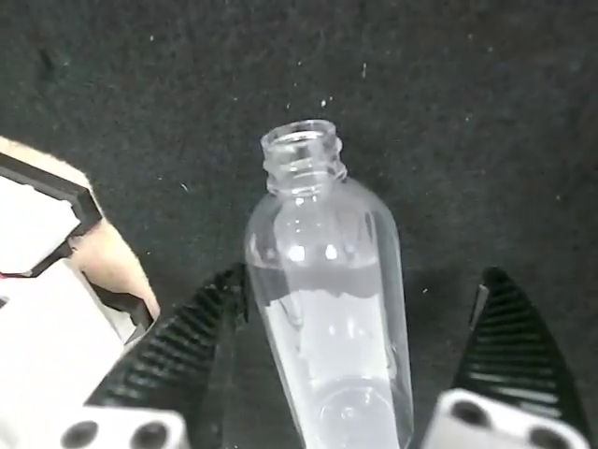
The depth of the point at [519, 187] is 11.3 centimetres.
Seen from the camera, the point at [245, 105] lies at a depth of 11.9 centimetres.
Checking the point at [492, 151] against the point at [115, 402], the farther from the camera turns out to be the point at [492, 151].
